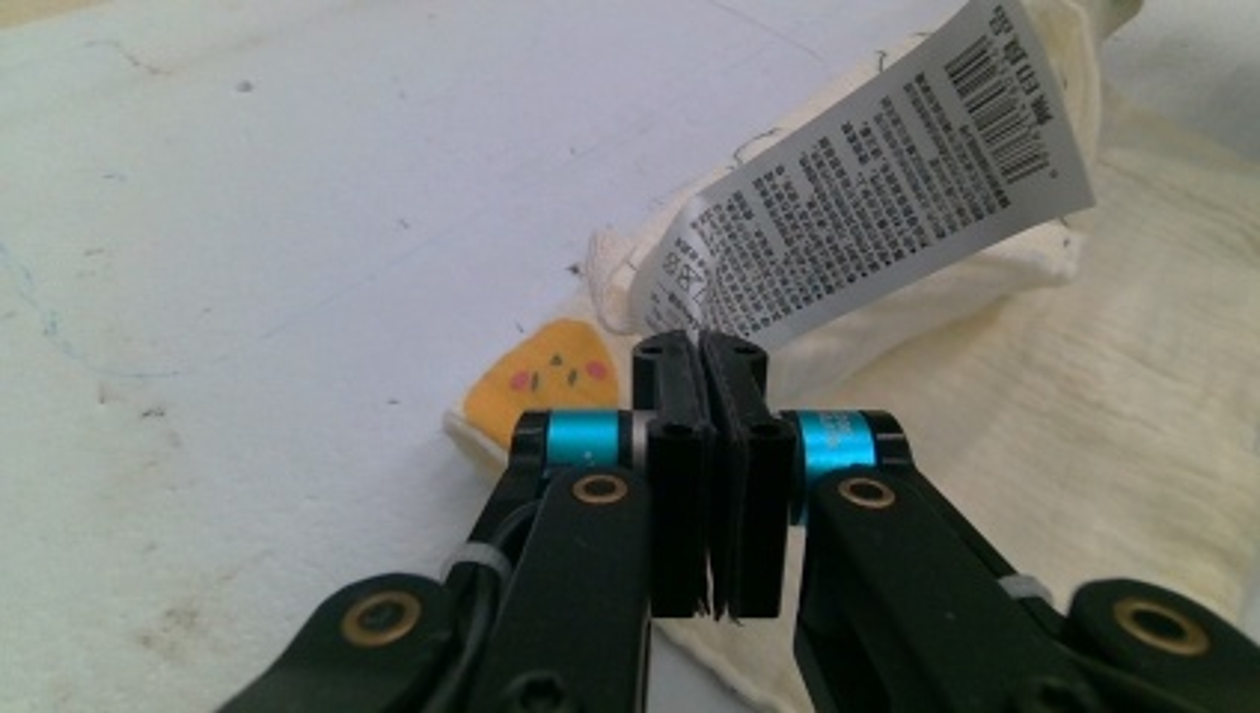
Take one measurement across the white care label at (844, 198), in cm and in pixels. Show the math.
Physical span ≈ 3.3 cm
Edges: (811, 123), (888, 294)
Span in the image = √((888 - 811)² + (294 - 123)²) = 188 px
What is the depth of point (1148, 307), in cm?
20.2
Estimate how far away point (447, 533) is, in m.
0.142
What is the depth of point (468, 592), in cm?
6.2
